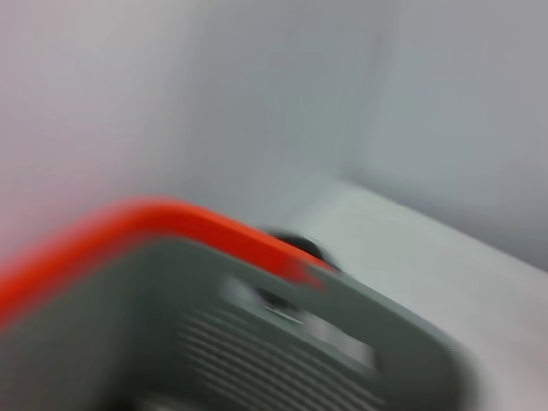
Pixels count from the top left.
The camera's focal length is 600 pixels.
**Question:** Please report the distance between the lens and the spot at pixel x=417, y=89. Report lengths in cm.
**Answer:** 83.7

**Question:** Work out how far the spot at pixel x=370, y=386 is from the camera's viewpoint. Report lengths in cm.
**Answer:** 44.2

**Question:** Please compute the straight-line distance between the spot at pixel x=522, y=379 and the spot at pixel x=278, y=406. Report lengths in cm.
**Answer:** 30.1

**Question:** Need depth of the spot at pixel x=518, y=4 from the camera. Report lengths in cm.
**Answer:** 73.0

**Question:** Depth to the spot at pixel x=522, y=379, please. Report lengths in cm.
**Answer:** 65.1

